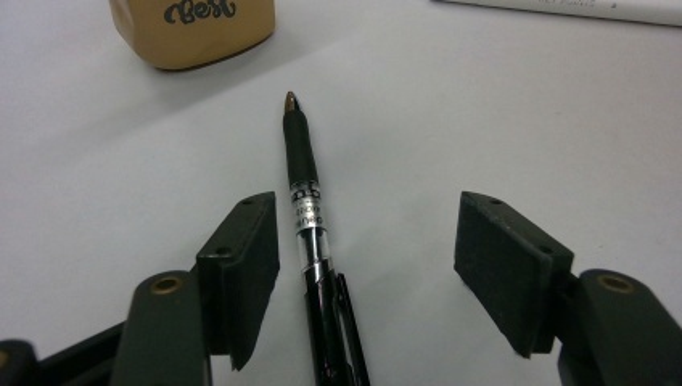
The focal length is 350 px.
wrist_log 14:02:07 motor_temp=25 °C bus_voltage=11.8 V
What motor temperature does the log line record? The log line records a motor temperature of 25 °C.
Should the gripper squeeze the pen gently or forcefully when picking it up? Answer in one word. Gently
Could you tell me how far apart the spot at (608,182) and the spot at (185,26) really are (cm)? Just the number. 20.1
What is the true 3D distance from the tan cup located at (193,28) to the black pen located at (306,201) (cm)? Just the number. 10.6
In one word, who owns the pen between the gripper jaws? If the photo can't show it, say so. Unknown
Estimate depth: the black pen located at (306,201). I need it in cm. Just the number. 13.5
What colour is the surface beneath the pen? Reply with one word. White
